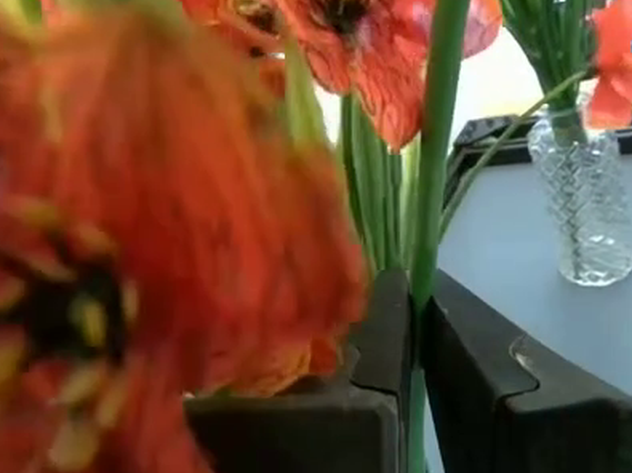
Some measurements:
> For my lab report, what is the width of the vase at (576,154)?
4.9 cm
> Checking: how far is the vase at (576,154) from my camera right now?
32.2 cm
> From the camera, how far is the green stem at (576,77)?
30.1 cm
